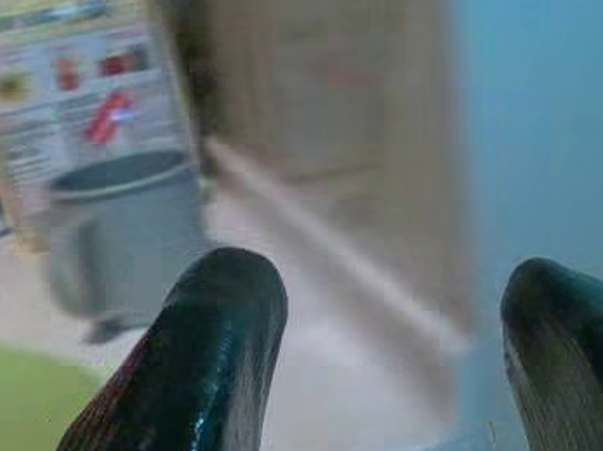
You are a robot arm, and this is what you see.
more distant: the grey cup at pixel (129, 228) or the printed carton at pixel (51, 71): The printed carton.
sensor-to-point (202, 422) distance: 2.5 in.
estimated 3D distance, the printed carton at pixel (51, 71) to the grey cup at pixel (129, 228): 7.8 in.
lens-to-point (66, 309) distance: 15.1 in.
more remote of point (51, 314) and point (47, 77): Point (47, 77).
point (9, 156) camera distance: 19.9 in.
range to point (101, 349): 14.5 in.
